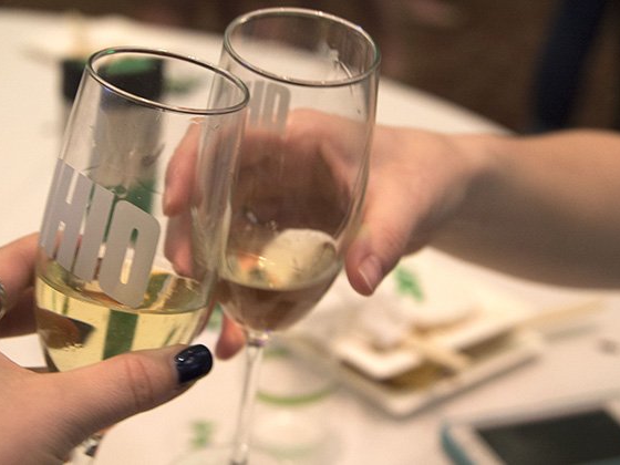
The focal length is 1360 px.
The estimated width of the wine glass at (125, 214) is 0.056 m.
The image puts the wine glass at (125, 214) at a depth of 0.434 m.
At full length, the glass rim at (157, 102) measures close to 0.054 m.
From the viewpoint of this photo, the glass rim at (157, 102) is 0.440 m away.
